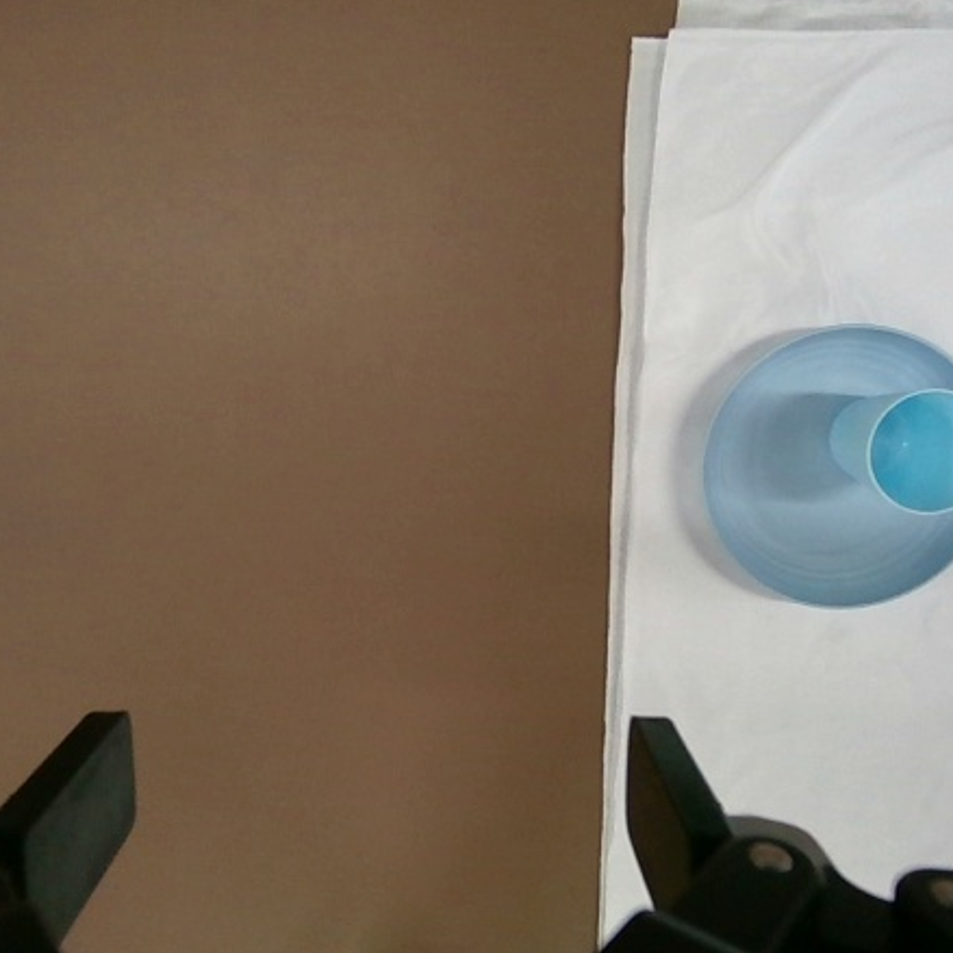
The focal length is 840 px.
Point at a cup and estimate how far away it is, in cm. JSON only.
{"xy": [925, 454], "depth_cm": 54.6}
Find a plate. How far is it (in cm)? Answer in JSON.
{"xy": [795, 506], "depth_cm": 58.9}
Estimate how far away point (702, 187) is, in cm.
56.9
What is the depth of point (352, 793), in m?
0.645
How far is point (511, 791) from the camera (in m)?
0.634
